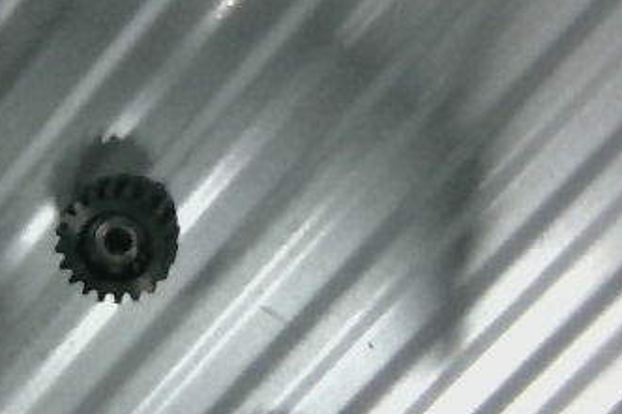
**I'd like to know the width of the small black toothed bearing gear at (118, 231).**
0.021 m, roughly.

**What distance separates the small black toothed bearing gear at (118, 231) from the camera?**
Maybe 0.153 m.

